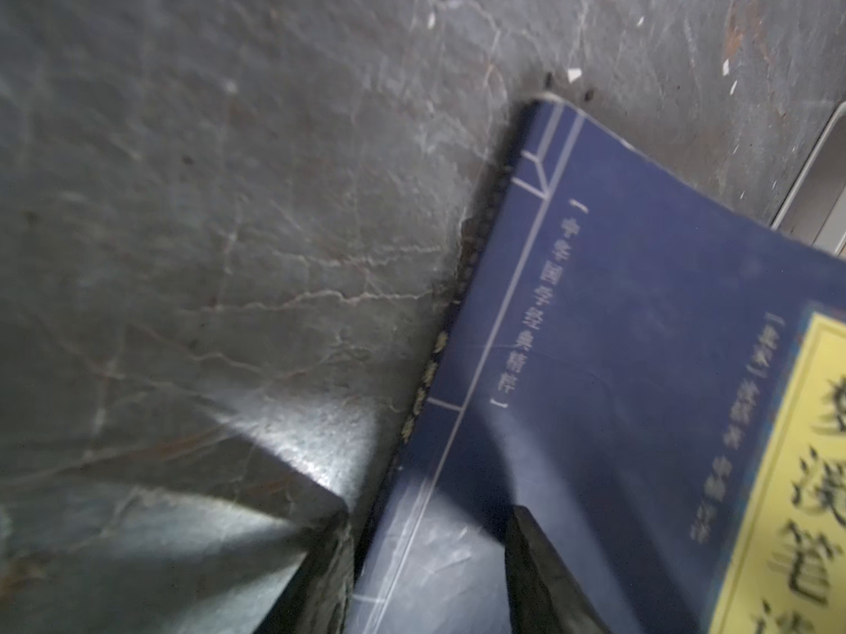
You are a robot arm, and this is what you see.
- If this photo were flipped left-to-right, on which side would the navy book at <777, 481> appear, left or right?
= left
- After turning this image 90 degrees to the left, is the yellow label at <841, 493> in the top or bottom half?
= top
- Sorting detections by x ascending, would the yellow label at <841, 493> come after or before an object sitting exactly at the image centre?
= after
